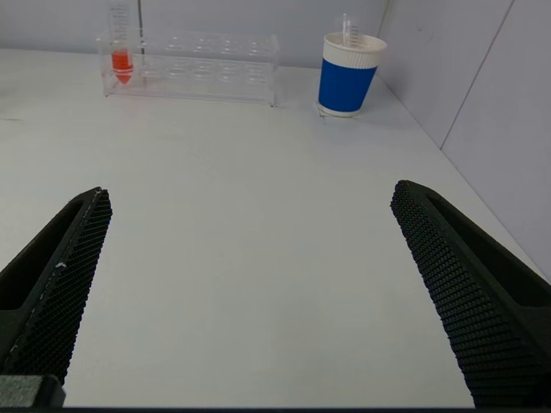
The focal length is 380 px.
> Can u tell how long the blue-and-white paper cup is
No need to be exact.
Around 9 cm
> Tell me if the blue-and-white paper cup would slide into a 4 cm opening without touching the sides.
No
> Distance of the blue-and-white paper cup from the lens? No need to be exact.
Around 45 cm
